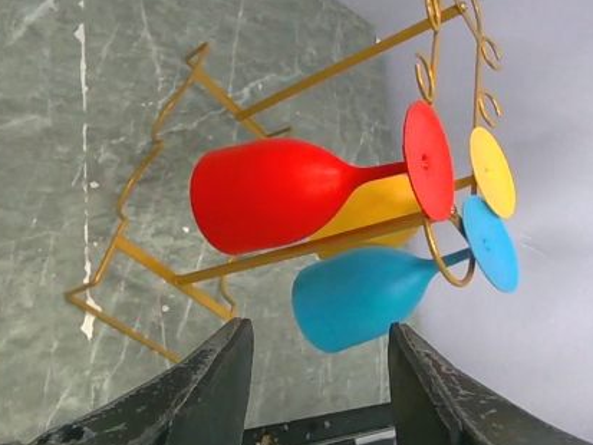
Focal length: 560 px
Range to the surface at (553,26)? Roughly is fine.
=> About 92cm from the camera.
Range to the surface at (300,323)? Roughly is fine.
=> About 47cm from the camera.
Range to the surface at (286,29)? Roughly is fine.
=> About 88cm from the camera.
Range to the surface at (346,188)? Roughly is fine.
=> About 37cm from the camera.
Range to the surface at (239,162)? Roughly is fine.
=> About 39cm from the camera.
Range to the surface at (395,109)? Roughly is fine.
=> About 109cm from the camera.
